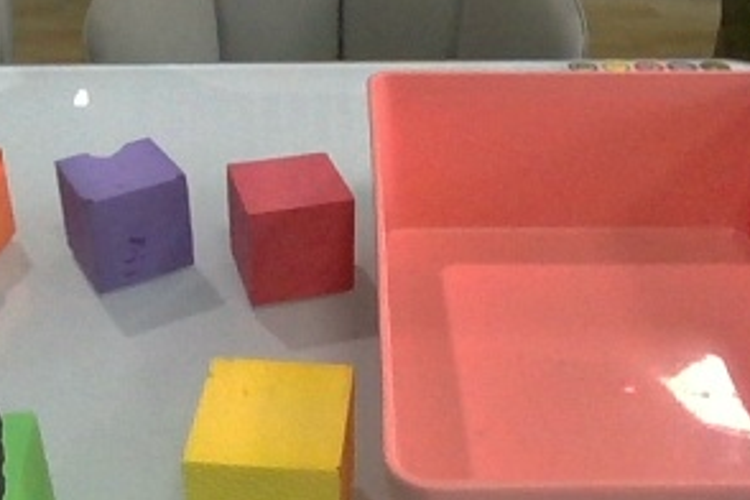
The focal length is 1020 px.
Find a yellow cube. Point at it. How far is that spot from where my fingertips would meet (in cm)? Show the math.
Where the fingertips would meet: at (379, 434), depth ≈ 10.0 cm
Yellow cube: at (274, 434), depth ≈ 38.6 cm
Ahead = object depth − fingertip depth = 38.6 − 10.0 = 28.6 cm
Right of the fingertips ≈ -1.8 cm
Down from the fingertips ≈ 6.4 cm
Total distance = √(ahead² + right² + down²) = √(28.6² + (-1.8)² + 6.4²) = 29.4 cm
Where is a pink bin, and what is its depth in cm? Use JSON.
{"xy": [651, 281], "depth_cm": 57.6}
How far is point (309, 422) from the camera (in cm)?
39.1
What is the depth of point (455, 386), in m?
0.503
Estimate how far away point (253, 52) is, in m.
1.068
